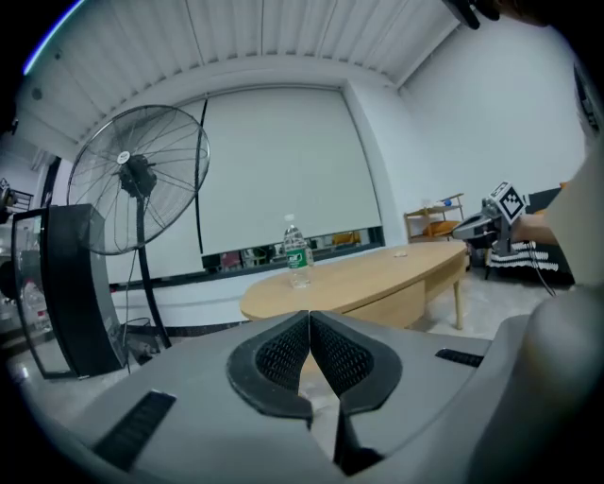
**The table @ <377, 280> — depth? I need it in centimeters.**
35.7 centimeters

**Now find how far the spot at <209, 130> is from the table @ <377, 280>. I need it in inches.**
73.3 inches

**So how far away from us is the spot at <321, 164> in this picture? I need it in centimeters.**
128.1 centimeters

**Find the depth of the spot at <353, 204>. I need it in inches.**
52.3 inches

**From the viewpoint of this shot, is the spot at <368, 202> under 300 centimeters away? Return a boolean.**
true

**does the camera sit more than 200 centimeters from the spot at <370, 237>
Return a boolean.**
false

